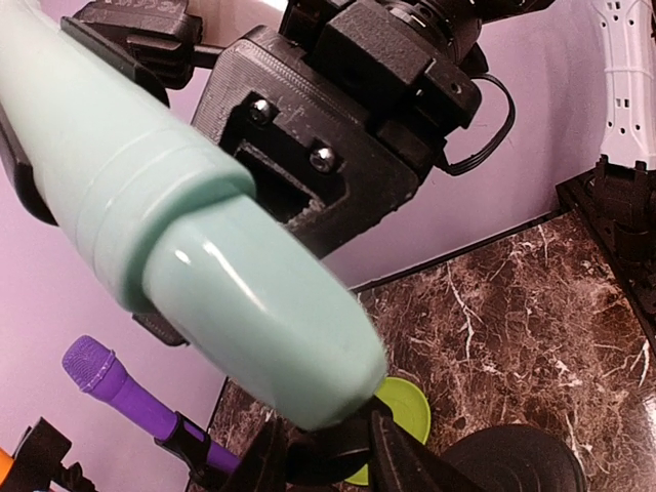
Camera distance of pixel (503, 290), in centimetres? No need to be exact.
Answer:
45
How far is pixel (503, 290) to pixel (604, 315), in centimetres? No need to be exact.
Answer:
15
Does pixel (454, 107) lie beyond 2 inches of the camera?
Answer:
Yes.
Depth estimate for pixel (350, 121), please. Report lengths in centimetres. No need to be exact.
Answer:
9
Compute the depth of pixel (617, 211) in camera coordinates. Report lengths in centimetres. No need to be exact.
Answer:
28
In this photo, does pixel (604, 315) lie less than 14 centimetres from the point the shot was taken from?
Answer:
No.
